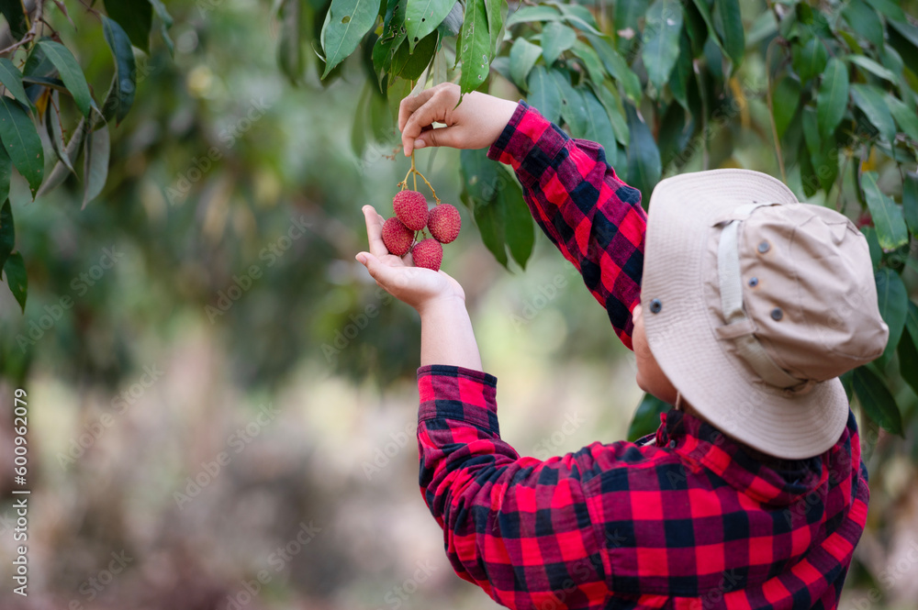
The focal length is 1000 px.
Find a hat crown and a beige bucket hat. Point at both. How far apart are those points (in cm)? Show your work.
Hat crown: at (810, 290), depth ≈ 88.8 cm
Beige bucket hat: at (759, 307), depth ≈ 90.1 cm
Offset in the image plane ≈ 4.4 cm
Depth offset = 90.1 - 88.8 = 1.3 cm
Distance = sqrt(offset in the image plane^2 + depth offset^2) = sqrt(4.4^2 + 1.3^2) = 4.6 cm
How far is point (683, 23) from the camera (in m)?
1.603
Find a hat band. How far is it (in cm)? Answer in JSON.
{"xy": [737, 314], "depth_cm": 91.6}
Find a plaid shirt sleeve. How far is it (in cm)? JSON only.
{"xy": [579, 208], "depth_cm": 115.3}
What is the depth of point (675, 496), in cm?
95.1
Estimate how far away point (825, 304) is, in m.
0.887
